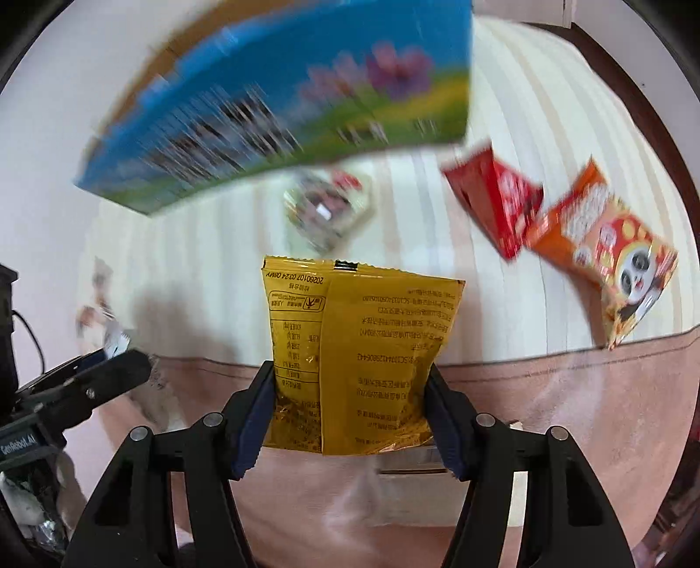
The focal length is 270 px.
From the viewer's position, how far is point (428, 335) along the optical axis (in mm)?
91

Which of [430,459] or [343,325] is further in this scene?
[430,459]

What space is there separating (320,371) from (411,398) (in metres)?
0.037

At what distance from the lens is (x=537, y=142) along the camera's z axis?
150 mm

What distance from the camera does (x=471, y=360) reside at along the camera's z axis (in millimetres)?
169

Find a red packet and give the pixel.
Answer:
(499,205)

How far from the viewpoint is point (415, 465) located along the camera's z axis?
172 mm

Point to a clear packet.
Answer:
[411, 458]

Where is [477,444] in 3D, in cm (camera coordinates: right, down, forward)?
(4.0, 4.6, 6.6)

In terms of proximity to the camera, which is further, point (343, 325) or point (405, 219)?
point (405, 219)

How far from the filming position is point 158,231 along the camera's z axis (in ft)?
0.955

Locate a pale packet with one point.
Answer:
(327, 205)

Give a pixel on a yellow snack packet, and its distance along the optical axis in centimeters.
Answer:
[372,332], 9.1 centimeters

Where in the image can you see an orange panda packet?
[608,249]

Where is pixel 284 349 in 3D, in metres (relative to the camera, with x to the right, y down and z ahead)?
(-0.023, 0.020, 0.098)

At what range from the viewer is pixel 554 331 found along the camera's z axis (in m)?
0.145

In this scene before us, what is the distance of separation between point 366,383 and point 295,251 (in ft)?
0.481

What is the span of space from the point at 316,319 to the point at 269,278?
23 millimetres

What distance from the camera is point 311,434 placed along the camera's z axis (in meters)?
0.104

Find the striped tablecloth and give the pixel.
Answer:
(218,262)

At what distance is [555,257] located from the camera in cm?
14.4

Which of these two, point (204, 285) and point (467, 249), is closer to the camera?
point (467, 249)

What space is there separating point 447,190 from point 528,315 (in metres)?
0.107
